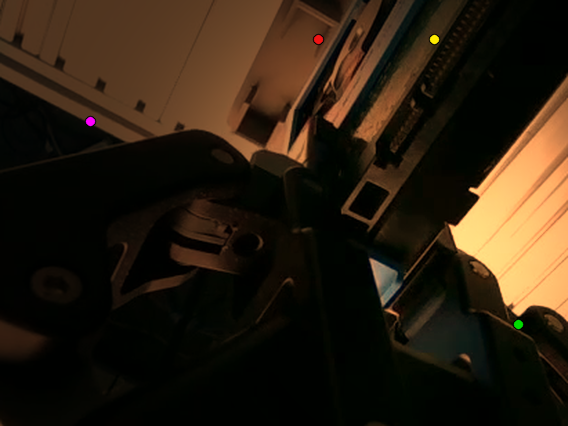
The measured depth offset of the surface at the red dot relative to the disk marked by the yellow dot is 345 mm.
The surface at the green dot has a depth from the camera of 120 mm.
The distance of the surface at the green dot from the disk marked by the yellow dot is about 65 mm.
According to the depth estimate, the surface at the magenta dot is 535 mm from the camera.
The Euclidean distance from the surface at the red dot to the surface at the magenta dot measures 234 mm.
